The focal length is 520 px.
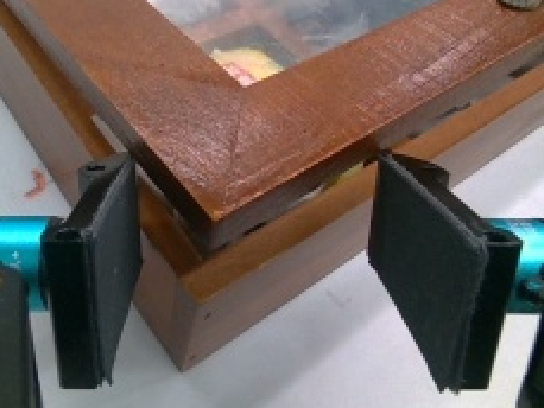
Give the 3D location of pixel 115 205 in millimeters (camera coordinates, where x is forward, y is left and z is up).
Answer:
(80, 25, 0)

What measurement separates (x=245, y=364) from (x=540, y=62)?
11.6 centimetres

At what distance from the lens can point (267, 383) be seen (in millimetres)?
145

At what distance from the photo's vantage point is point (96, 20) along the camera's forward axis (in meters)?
0.104

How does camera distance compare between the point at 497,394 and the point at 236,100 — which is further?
the point at 497,394

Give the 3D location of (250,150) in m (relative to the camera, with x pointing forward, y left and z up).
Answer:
(0.090, 0.004, 0.009)

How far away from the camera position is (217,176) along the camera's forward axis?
0.086 meters

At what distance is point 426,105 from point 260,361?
0.084m

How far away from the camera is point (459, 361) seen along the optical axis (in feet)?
0.268

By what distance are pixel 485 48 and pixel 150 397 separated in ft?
0.391

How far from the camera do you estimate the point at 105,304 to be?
0.254 feet

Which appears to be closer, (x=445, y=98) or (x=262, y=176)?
(x=262, y=176)

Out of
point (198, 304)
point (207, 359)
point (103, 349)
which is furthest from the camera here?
point (207, 359)

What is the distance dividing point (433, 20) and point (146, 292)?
0.096 meters

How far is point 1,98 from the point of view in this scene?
177 mm

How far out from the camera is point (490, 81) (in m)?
0.128

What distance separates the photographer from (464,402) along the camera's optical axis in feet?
0.512

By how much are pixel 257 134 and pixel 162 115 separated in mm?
18

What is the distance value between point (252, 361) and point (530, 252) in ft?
0.283

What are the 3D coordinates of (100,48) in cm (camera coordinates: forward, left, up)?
(9.8, 3.4, 3.1)

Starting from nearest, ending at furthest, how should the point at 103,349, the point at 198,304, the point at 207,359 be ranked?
the point at 103,349 → the point at 198,304 → the point at 207,359

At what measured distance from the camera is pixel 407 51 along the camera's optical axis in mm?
116

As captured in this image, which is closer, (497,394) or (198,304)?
(198,304)
